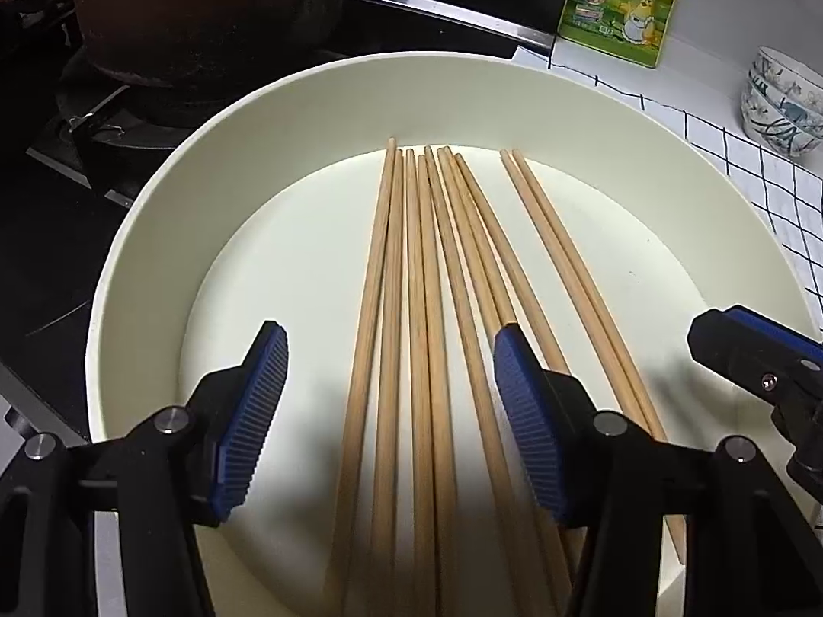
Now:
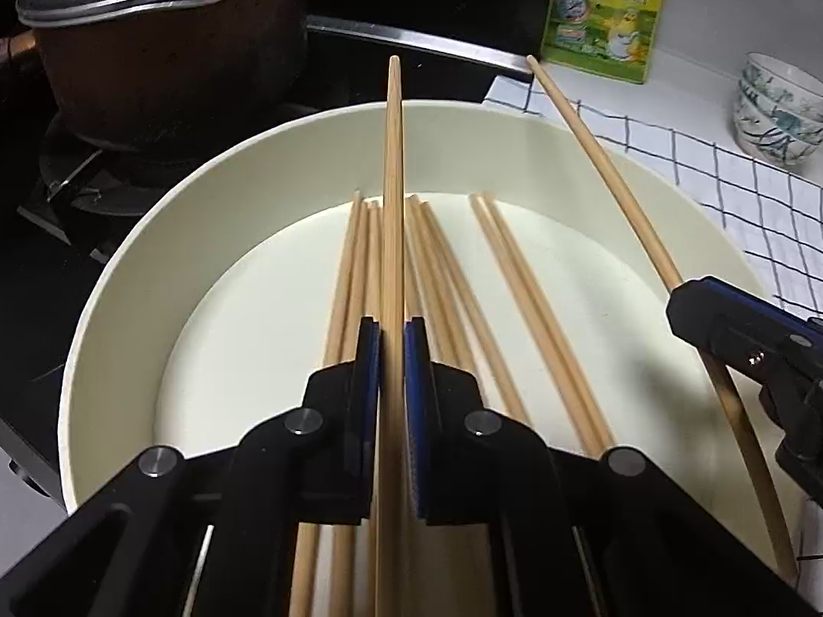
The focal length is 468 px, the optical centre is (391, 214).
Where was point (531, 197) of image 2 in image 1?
[560, 158]
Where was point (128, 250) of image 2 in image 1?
[167, 174]
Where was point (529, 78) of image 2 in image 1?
[548, 52]
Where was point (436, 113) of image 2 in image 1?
[475, 66]
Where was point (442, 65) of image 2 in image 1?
[465, 34]
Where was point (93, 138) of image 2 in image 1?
[120, 72]
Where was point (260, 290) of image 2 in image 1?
[293, 231]
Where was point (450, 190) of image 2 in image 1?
[482, 145]
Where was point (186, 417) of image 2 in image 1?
[214, 360]
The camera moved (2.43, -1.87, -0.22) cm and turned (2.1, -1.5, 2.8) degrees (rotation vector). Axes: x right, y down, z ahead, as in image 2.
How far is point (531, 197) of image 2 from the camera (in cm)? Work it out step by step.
In image 1: (560, 158)
Lens distortion: too large to triangulate
Estimated depth ≈ 26.3 cm
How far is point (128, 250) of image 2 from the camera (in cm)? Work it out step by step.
In image 1: (167, 174)
Lens distortion: too large to triangulate
Estimated depth ≈ 16.2 cm
